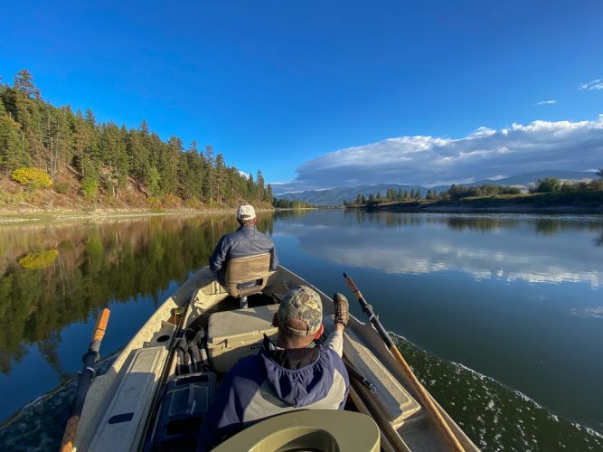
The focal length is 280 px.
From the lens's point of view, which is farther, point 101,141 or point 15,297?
point 101,141

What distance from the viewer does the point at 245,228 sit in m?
5.65

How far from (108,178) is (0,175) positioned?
18726mm

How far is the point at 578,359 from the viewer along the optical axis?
19.2 ft

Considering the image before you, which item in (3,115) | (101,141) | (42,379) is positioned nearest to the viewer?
(42,379)

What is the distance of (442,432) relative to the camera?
2.64m

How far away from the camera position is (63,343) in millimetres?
6742

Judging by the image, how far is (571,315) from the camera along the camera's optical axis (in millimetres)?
7984

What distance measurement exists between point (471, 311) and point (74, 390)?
9.63m

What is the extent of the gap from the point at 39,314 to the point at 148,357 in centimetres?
729

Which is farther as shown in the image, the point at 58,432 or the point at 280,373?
the point at 58,432

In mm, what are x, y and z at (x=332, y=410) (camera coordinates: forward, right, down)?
(1840, 201, 1211)

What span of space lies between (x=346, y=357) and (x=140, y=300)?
8576 mm

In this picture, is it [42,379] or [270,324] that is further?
[42,379]

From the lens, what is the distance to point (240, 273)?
5.83 meters

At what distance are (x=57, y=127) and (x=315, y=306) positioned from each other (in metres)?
71.2

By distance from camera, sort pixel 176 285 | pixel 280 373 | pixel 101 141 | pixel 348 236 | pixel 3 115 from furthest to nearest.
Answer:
pixel 101 141 > pixel 3 115 > pixel 348 236 > pixel 176 285 > pixel 280 373

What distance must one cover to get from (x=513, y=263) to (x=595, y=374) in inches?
418

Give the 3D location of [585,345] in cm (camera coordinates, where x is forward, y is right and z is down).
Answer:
(641, 648, 273)

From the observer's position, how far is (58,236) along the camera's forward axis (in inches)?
942

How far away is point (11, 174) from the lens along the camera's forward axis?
42688 millimetres

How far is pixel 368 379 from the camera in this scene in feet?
10.6

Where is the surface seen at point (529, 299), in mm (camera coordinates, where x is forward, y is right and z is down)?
(9266, 7518, 2431)
